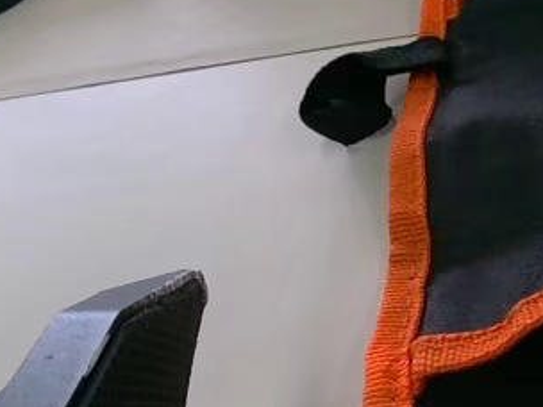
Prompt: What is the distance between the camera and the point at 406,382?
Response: About 12.7 centimeters.

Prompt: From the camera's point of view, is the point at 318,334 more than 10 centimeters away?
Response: Yes.

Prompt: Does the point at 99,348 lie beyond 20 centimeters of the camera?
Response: No.

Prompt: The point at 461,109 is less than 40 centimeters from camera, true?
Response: Yes.

